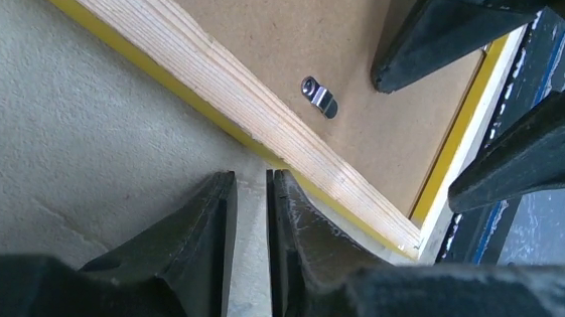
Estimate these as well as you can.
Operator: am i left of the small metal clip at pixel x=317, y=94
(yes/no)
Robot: Yes.
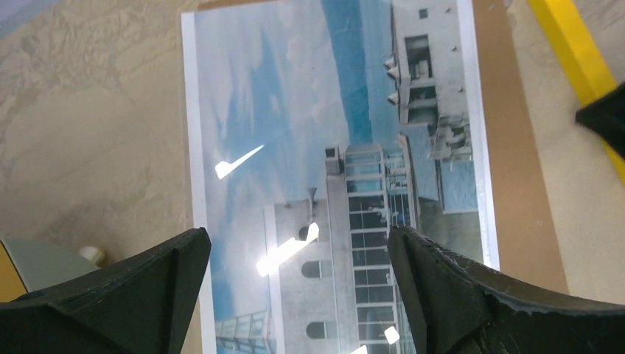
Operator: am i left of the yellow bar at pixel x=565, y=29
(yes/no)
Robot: Yes.
